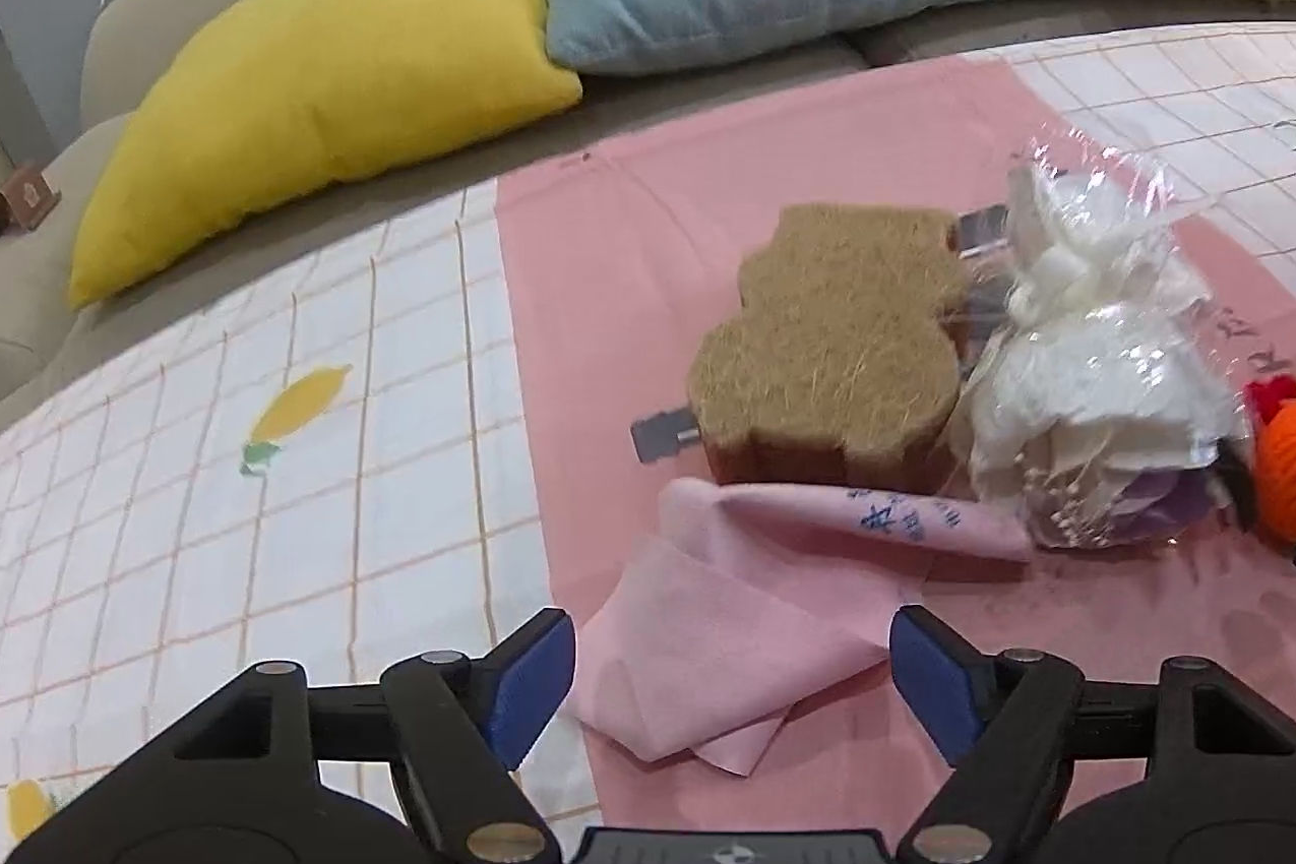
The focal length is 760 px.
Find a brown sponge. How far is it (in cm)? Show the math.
Location: (832, 380)
Edges: (703, 340), (956, 351)
Span in the image = √((956 − 703)² + (351 − 340)²) = 253 px
True span ≈ 7.1 cm
Distance = focal length × true span ÷ span in the image = 760 × 7.1 ÷ 253 = 21.3 cm
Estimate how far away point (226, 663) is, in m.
0.210
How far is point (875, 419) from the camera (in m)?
0.185
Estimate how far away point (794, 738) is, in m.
0.170
